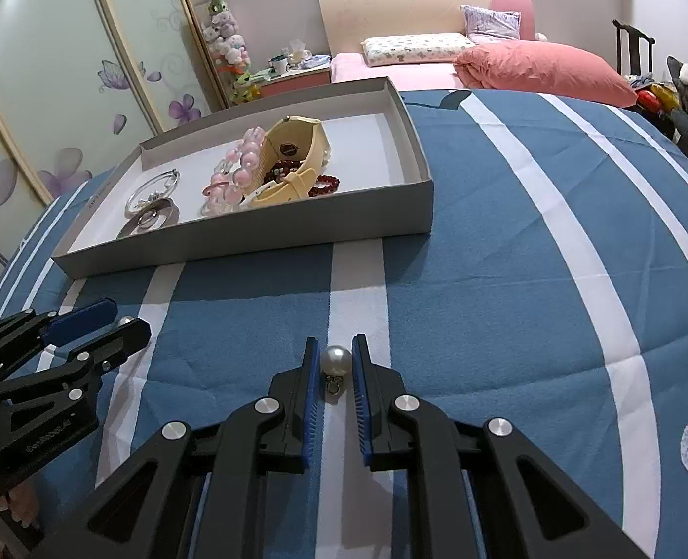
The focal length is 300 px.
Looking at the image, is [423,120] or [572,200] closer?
[572,200]

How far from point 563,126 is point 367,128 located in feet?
0.689

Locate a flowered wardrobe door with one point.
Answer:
[41, 88]

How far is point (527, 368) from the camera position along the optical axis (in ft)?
0.356

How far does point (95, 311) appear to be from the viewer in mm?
147

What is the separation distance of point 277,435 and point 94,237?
0.315m

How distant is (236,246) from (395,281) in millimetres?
94

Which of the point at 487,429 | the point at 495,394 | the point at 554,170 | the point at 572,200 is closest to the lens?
the point at 487,429

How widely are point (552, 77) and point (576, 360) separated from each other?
1.098 metres

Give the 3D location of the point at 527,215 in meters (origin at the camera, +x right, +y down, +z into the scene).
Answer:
(0.113, -0.038, 0.160)

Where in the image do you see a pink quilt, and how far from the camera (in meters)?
(544, 68), 0.677 meters

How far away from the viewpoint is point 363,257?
0.162 meters

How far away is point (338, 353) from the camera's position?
119 millimetres

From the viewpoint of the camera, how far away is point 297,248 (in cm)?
17.4

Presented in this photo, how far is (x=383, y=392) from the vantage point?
8.3 centimetres

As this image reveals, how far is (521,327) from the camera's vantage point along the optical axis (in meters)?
0.121

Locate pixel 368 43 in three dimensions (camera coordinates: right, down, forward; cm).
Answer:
(15.8, -139.2, 139.9)

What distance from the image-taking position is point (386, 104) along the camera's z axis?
10.51 inches
